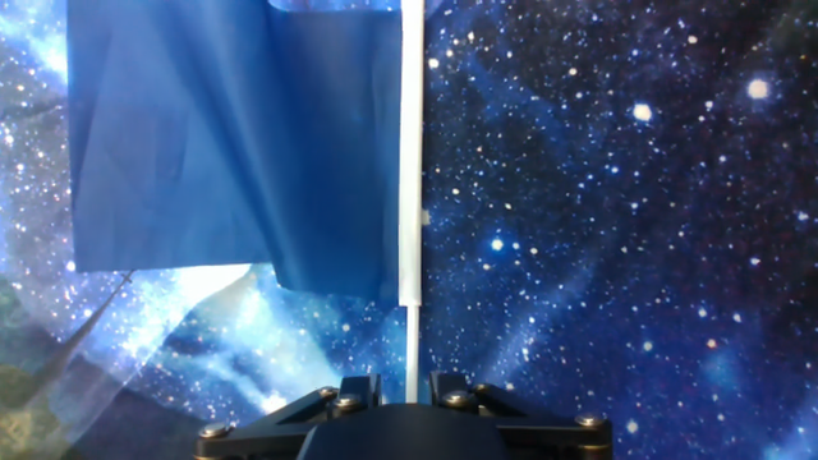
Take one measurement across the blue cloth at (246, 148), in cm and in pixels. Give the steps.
Physical size ≈ 15.8 cm
Edges: (71, 146), (398, 151)
Size in pixels = √((398 - 71)² + (151 - 146)²) = 327 px
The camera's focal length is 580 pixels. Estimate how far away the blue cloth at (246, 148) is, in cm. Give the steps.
Depth = focal length × physical size / size in pixels = 580 × 15.8 / 327 = 28.0 cm
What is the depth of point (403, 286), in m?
0.267
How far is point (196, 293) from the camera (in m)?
0.275
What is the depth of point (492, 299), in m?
0.269
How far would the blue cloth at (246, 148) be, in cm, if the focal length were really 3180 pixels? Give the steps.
Depth = focal length × physical size / size in pixels = 3180 × 15.8 / 327 = 153.7 cm
